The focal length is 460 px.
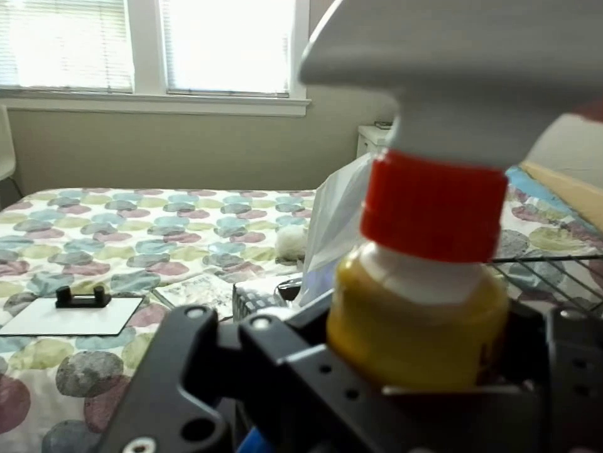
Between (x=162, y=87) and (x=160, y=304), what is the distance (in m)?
1.928

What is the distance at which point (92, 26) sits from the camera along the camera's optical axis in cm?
271.2

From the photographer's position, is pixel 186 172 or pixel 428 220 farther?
pixel 186 172

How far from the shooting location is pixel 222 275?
148.4cm

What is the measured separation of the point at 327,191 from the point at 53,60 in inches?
116.82

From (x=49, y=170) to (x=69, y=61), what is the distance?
26.01 inches

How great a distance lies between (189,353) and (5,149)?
3.003m

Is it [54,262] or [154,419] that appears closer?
[154,419]

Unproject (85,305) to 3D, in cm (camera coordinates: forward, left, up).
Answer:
(128.6, 59.5, -21.8)

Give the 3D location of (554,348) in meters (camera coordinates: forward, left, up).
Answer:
(0.101, -0.056, -0.027)

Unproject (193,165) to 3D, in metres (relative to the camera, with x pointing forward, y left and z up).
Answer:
(2.980, 0.693, 0.389)

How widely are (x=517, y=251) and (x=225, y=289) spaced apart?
2.739ft

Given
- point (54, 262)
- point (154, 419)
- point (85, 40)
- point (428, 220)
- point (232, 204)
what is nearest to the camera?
point (154, 419)

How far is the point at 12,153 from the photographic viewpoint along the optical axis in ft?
8.562

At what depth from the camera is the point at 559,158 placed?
5.564ft

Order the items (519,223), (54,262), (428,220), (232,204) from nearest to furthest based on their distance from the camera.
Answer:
(428,220) < (519,223) < (54,262) < (232,204)

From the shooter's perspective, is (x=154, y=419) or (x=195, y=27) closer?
(x=154, y=419)

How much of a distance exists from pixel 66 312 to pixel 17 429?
32.8 centimetres

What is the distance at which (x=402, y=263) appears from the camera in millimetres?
116

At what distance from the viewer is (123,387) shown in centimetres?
102.6

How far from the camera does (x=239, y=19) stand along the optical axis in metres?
2.817

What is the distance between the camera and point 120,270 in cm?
148.9

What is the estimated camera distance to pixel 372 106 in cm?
304.1
